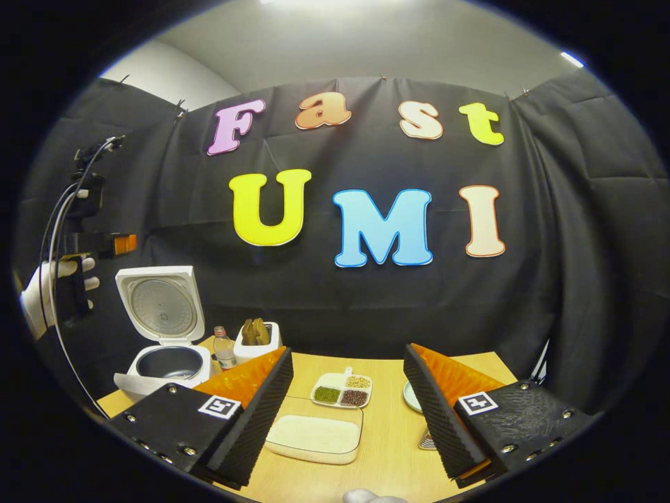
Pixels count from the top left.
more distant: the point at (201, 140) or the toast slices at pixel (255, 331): The point at (201, 140)
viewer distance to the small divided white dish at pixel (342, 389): 49 centimetres
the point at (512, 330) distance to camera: 62 centimetres
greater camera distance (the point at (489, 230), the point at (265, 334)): The point at (489, 230)
